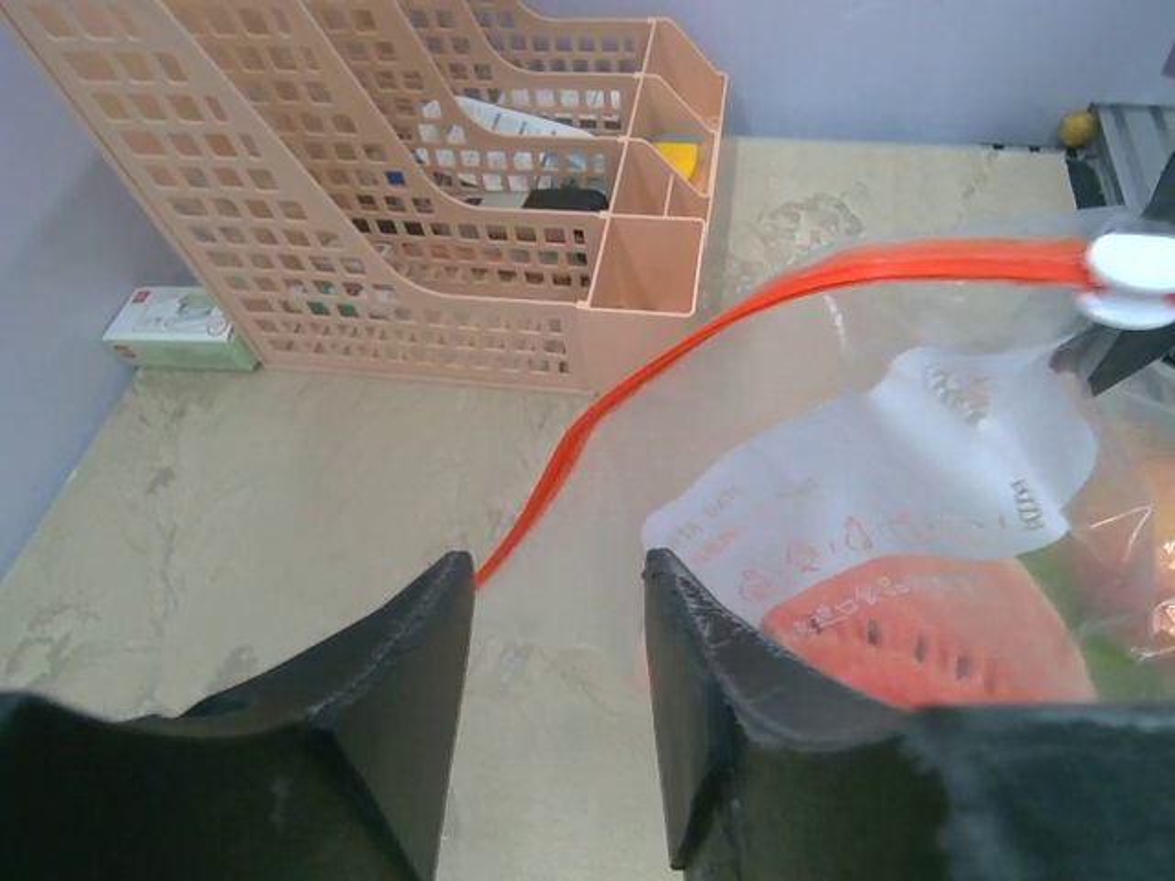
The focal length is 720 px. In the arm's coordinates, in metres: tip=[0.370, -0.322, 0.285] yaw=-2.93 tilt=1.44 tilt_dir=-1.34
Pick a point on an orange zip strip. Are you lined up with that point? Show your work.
Orange zip strip: pixel (968, 257)
Spot straight below the gripper: (639, 787)
Gap right in the image ≈ 0.082 m
Gap up in the image ≈ 0.039 m
Image right, in the arm's axes = (cos(yaw), sin(yaw)) = (cos(-2.93), sin(-2.93)) = (-0.978, -0.210)
Image up, in the arm's axes = (-sin(yaw), cos(yaw)) = (0.210, -0.978)
Move = gap right × image right + gap up × image up = 0.082 × (-0.978, -0.210) + 0.039 × (0.210, -0.978) = (-0.072, -0.055) m
Goal = tip + move = (0.370, -0.322) + (-0.072, -0.055) = (0.298, -0.377) m
Length of the move = √((-0.072)² + (-0.055)²) = 0.091 m
Lined up (within 0.02 m)? 0.091 ≥ 0.02, so no
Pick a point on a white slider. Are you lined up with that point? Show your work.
White slider: pixel (1131, 265)
Spot straight below the gripper: (639, 787)
Gap right in the image ≈ 0.103 m
Gap up in the image ≈ 0.027 m
Image right, in the arm's axes = (cos(yaw), sin(yaw)) = (cos(-2.93), sin(-2.93)) = (-0.978, -0.210)
Image up, in the arm's axes = (-sin(yaw), cos(yaw)) = (0.210, -0.978)
Move = gap right × image right + gap up × image up = 0.103 × (-0.978, -0.210) + 0.027 × (0.210, -0.978) = (-0.095, -0.048) m
Goal = tip + move = (0.370, -0.322) + (-0.095, -0.048) = (0.275, -0.370) m
Length of the move = √((-0.095)² + (-0.048)²) = 0.106 m
Lined up (within 0.02 m)? 0.106 ≥ 0.02, so no
